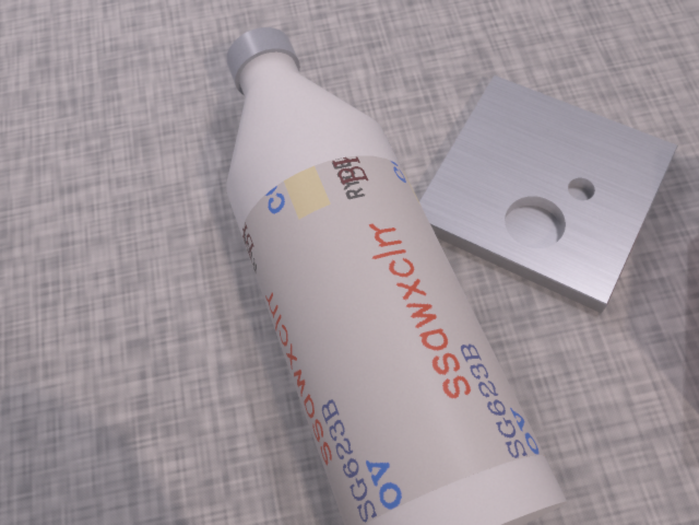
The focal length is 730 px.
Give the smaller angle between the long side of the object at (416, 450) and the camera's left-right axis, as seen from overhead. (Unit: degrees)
69
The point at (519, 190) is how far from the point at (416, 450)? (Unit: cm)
14.6
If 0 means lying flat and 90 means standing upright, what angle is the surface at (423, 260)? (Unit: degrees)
37
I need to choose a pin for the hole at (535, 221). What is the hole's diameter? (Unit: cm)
2.5
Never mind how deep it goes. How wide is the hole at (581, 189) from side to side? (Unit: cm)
1.1
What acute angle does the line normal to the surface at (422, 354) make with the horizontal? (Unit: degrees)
79
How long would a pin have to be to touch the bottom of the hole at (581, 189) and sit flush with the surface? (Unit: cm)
0.7
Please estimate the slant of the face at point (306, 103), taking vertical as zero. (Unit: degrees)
62
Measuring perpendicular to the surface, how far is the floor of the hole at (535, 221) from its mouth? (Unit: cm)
0.8
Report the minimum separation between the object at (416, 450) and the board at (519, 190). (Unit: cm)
1.0
